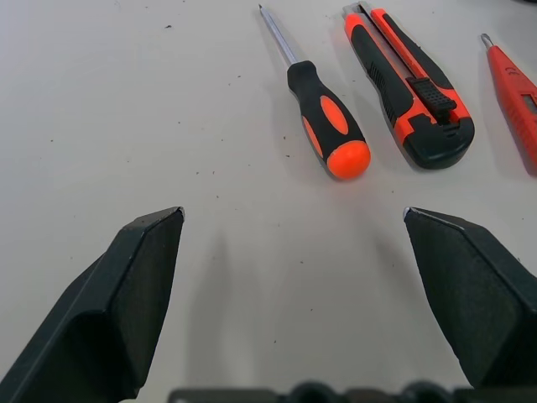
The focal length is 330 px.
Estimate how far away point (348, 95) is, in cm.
20.1
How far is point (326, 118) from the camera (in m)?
0.164
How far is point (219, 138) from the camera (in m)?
0.193
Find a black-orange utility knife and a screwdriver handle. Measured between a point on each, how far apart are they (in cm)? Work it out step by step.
Black-orange utility knife: at (430, 117), depth ≈ 16.8 cm
Screwdriver handle: at (338, 142), depth ≈ 15.6 cm
Difference in the image plane ≈ 5.2 cm
Depth difference = 16.8 - 15.6 = 1.2 cm
Distance = sqrt(difference in the image plane^2 + depth difference^2) = sqrt(5.2^2 + 1.2^2) = 5.3 cm
